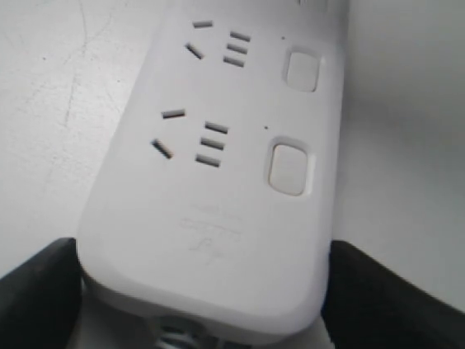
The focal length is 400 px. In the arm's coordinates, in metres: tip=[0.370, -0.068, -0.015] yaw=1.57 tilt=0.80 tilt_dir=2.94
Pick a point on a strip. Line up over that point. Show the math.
Strip: at (218, 199)
Where the gripper would land: (205, 288)
Error right in the picture: about -0.002 m
Error up in the picture: about 0.019 m
Picture right, in the arm's axes = (cos(yaw), sin(yaw)) = (cos(1.57), sin(1.57)) = (0.001, 1.000)
Picture up, in the arm's axes = (-sin(yaw), cos(yaw)) = (-1.000, 0.001)
Move = error right * picture right + error up * picture up = -0.002 * (0.001, 1.000) + 0.019 * (-1.000, 0.001) = (-0.019, -0.002) m
New position = tip + move = (0.370, -0.068) + (-0.019, -0.002) = (0.351, -0.070) m
Distance to move = sqrt((-0.019)^2 + (-0.002)^2) = 0.019 m
Lined up before moving (within 0.02 m)? 0.019 < 0.02, so yes
